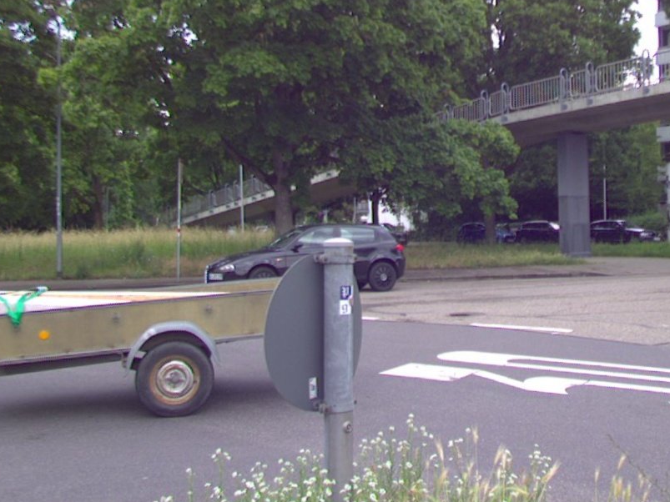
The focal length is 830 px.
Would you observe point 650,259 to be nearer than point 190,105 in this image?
No

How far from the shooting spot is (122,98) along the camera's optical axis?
22.6m

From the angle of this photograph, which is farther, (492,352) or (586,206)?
(586,206)

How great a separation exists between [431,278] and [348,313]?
628 inches

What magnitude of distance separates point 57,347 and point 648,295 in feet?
39.6

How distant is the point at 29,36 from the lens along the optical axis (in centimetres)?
2625

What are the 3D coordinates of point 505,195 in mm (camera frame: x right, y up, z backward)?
(5379, 1703, -25703)

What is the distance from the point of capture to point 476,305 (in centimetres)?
1418

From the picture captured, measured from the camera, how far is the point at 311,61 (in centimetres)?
2025

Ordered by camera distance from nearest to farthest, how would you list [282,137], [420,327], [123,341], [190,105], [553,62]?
[123,341] → [420,327] → [190,105] → [282,137] → [553,62]

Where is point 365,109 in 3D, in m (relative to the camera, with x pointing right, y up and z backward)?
(0.98, 4.08, -24.64)

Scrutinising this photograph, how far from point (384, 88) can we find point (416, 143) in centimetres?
221

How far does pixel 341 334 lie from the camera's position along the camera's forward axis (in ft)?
22.1

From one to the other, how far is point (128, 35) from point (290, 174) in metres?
7.29

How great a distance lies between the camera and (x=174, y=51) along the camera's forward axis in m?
20.8

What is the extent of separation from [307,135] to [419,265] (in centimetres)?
958

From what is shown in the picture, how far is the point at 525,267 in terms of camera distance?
82.6 ft

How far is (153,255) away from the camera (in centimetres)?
2857

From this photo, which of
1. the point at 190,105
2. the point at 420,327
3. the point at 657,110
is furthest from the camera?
the point at 657,110

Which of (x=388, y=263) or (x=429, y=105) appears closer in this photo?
(x=388, y=263)

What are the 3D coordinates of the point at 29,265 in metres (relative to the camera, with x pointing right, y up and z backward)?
(-9.34, -0.40, -27.22)

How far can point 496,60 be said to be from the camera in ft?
130

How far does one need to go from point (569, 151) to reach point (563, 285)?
1179 centimetres
